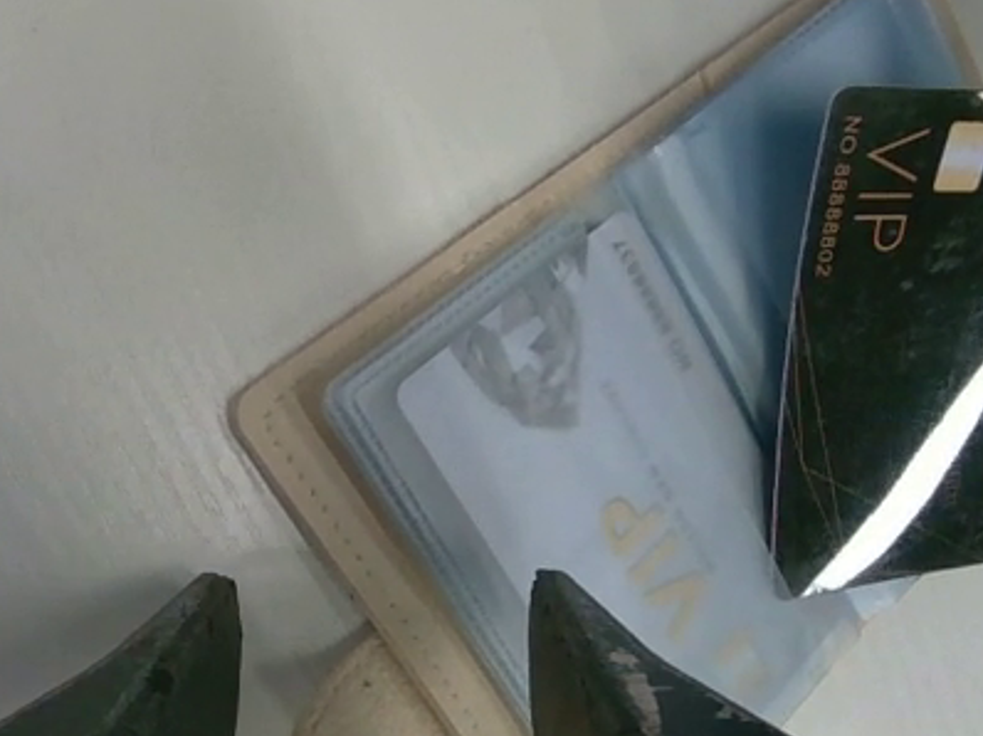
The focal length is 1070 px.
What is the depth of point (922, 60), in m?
0.197
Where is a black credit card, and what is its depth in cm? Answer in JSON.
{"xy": [934, 253], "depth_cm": 17.3}
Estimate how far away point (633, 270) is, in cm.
17.3
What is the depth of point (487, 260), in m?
0.167
